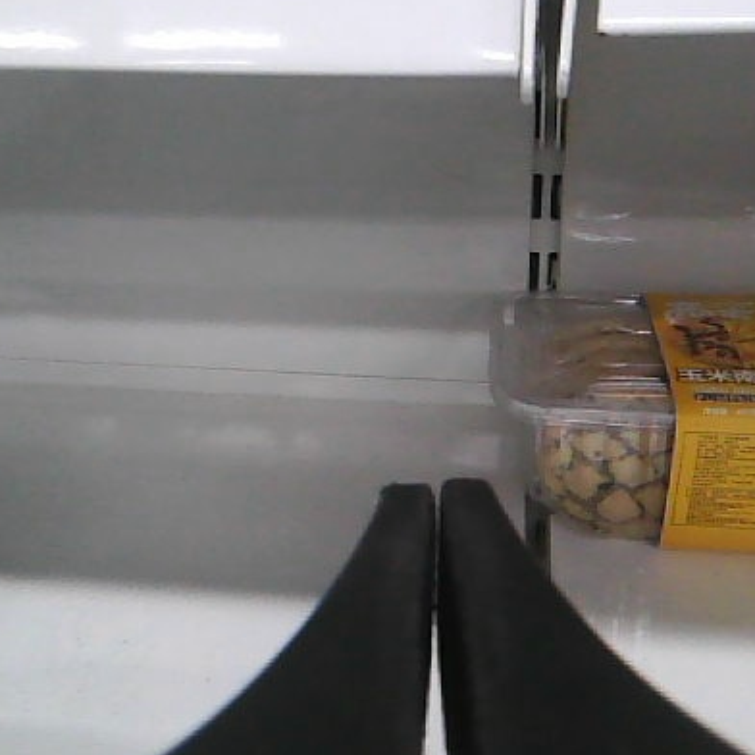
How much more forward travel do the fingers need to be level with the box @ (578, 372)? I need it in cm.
32.9 centimetres
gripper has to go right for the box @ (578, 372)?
Yes
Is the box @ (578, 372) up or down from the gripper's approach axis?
Down
